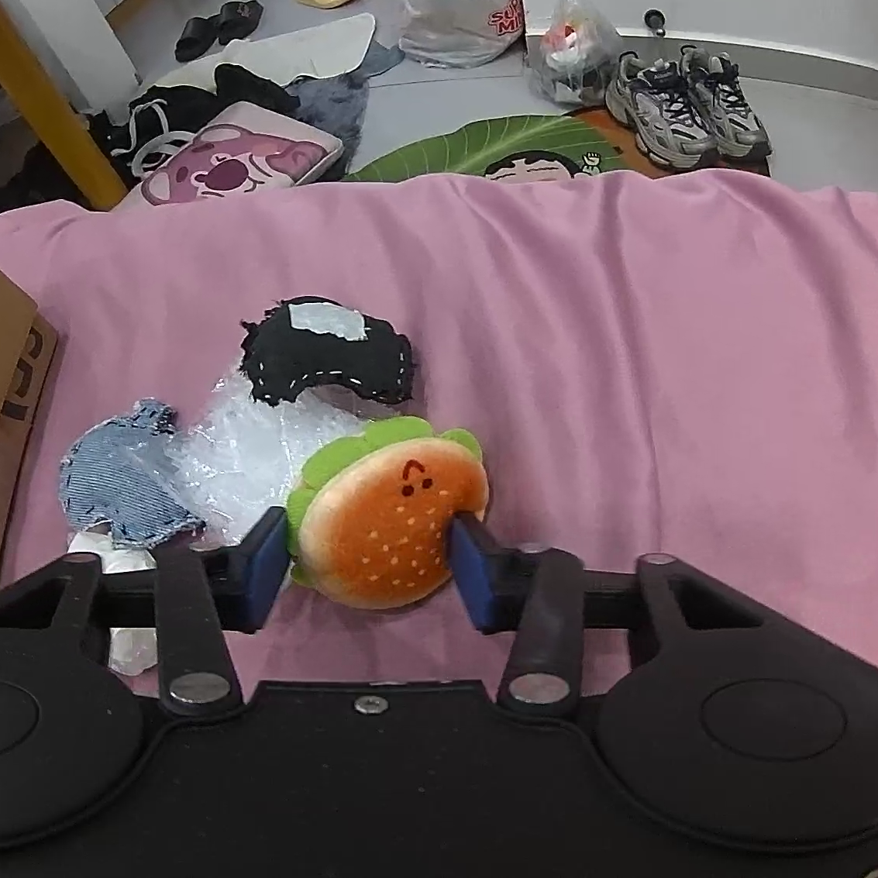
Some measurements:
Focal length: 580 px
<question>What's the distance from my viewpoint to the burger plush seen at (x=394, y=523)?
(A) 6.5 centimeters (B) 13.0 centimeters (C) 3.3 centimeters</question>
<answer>B</answer>
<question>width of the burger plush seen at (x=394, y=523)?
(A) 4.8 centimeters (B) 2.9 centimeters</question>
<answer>A</answer>
